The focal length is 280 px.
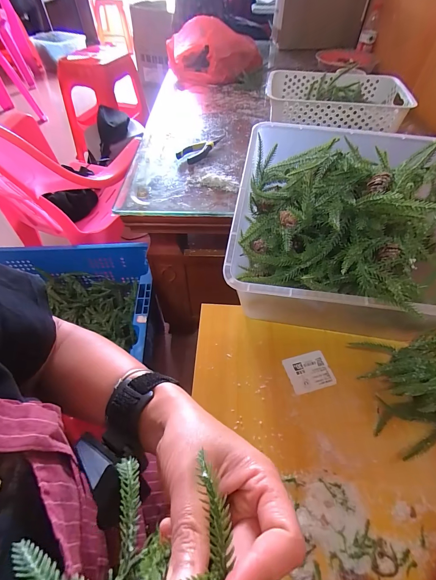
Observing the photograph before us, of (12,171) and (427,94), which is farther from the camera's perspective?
(427,94)

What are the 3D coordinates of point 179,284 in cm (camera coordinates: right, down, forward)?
(-10.4, -1.5, 76.4)

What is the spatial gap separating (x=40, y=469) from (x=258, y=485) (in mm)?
141

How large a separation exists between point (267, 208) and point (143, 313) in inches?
15.89

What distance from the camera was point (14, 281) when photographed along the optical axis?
0.27 metres

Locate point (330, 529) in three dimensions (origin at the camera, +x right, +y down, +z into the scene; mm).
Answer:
(108, 231, 280)

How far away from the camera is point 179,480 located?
0.523 ft

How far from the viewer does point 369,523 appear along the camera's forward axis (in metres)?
0.29

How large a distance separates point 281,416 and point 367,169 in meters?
0.31

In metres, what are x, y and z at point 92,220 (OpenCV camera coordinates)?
(-0.459, -0.257, 1.029)

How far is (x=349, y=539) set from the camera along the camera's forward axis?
27.7 centimetres

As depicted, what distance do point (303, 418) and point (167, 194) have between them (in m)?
0.47

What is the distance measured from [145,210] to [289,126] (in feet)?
0.96

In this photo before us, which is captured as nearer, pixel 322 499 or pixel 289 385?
pixel 322 499

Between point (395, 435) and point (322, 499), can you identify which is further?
point (395, 435)

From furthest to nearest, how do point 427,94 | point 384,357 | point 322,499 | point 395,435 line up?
point 427,94 → point 384,357 → point 395,435 → point 322,499

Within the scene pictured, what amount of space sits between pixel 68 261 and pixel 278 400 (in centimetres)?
76.2

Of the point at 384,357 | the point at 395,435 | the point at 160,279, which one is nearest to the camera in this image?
the point at 395,435

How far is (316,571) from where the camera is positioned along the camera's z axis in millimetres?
267

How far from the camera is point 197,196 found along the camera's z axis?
0.57 metres

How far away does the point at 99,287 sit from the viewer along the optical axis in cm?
88.2

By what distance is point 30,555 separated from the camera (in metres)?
0.14

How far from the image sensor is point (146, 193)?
0.58 m
